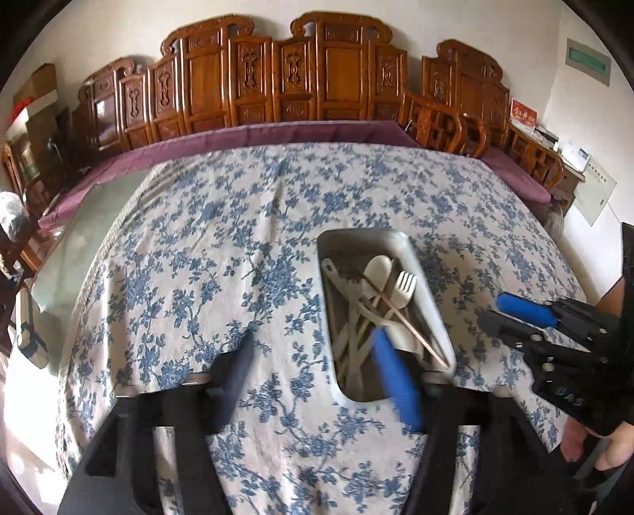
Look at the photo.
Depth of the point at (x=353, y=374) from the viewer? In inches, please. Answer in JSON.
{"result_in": 9.4}
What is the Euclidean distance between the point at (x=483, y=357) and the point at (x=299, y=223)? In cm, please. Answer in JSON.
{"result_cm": 34.7}
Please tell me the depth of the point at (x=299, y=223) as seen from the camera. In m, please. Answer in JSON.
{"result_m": 0.397}
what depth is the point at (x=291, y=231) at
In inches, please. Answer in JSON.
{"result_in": 15.1}
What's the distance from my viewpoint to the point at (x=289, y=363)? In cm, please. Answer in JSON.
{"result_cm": 25.4}
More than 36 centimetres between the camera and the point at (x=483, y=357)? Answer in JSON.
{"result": false}
